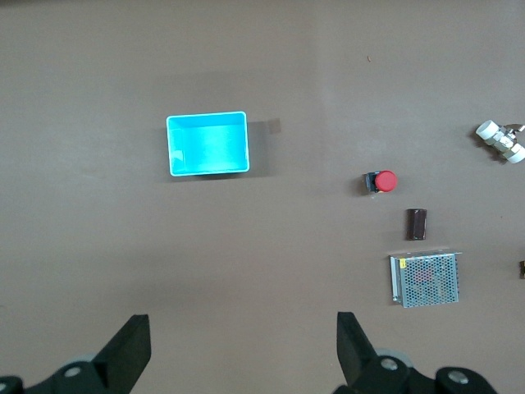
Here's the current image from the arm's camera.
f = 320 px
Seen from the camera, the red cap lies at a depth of 565 mm.
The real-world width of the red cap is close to 39 mm.
